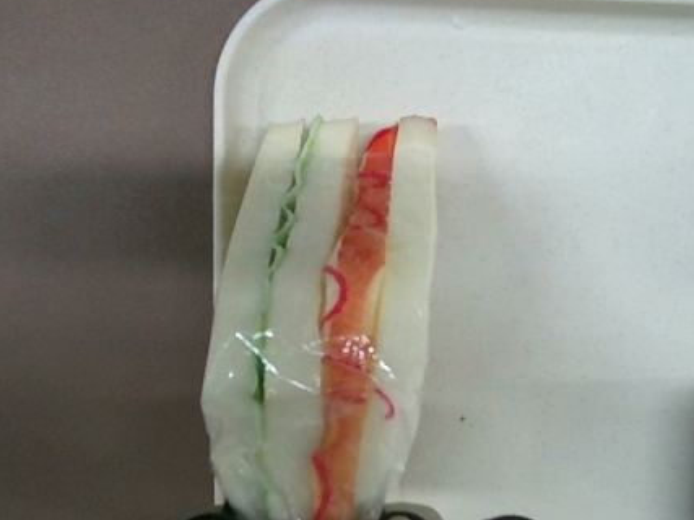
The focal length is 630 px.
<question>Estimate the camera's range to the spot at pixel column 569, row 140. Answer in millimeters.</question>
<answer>The depth is 194 millimetres.</answer>
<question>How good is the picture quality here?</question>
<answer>It is a bit soft and grainy, with dim, uneven lighting.</answer>
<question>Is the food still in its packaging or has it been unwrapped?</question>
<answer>Still in clear plastic</answer>
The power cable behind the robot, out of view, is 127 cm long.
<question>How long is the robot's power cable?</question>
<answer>127 cm</answer>
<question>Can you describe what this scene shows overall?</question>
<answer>A sandwich in clear plastic, with white bread, a green leafy layer and a reddish-orange filling, lies on a white tray or in a shallow white container. The surface to the left is a plain brownish grey. Dark parts, probably from the gripper, just show along the bottom edge.</answer>
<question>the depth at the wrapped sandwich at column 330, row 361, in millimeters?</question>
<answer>Roughly 135 millimetres.</answer>
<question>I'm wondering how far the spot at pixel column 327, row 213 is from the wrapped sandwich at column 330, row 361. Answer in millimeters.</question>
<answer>Roughly 43 millimetres in a straight line.</answer>
